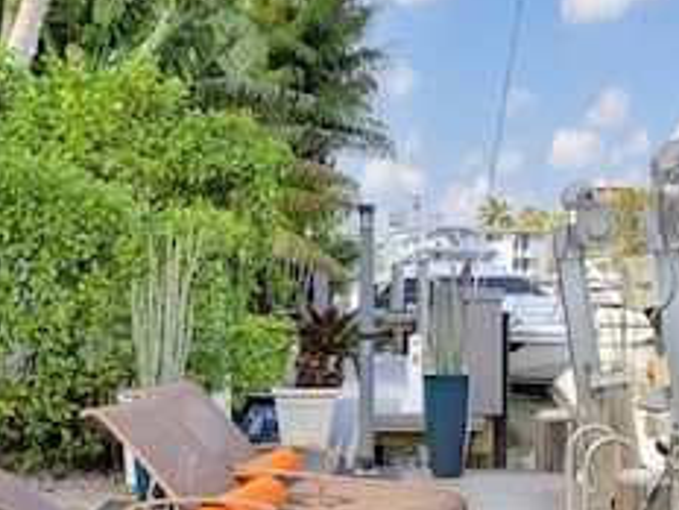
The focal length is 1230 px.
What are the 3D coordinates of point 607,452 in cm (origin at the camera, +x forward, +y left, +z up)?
(662, -146, -108)

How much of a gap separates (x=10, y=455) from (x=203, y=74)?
876 centimetres

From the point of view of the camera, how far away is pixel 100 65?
13777 mm

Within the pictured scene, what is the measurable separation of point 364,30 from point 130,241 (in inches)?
620

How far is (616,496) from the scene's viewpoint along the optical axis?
5.56 meters

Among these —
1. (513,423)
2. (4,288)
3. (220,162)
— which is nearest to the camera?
(4,288)

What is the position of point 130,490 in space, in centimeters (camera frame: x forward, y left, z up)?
(763, 128, -145)

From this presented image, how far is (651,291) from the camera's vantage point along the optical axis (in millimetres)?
5713

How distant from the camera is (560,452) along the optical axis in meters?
7.99

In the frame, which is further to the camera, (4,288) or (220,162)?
(220,162)

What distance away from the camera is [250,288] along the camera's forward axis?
9870 millimetres

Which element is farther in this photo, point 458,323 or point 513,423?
point 513,423

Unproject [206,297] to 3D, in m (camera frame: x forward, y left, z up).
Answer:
(8.27, 0.88, -0.29)

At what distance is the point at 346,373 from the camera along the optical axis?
561 inches

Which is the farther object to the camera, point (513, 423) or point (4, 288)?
point (513, 423)

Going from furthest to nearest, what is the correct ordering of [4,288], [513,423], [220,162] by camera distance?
[513,423] > [220,162] > [4,288]

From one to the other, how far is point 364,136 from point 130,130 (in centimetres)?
1245

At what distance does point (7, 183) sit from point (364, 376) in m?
2.53

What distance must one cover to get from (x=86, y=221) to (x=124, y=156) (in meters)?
2.12

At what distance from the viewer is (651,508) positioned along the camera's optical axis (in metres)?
5.41

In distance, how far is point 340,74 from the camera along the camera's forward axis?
871 inches

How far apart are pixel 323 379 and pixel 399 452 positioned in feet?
7.80

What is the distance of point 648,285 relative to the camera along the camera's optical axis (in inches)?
240
